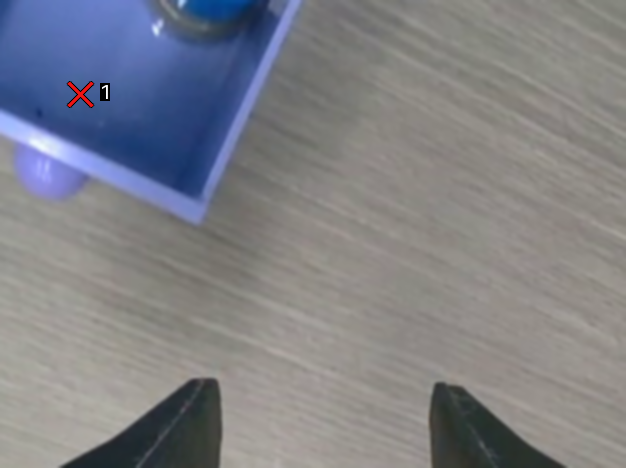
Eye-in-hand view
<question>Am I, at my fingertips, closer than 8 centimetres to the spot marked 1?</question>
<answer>no</answer>
